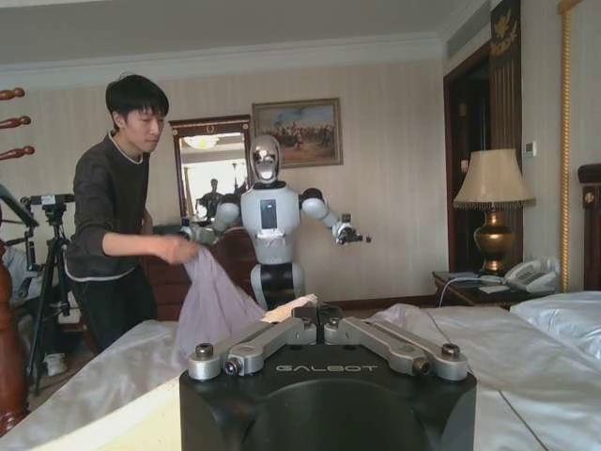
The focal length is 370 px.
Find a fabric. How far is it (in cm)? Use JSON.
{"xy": [109, 182], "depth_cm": 130.6}
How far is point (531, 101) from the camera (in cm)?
210.8
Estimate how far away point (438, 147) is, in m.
3.414
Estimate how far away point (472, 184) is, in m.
2.130
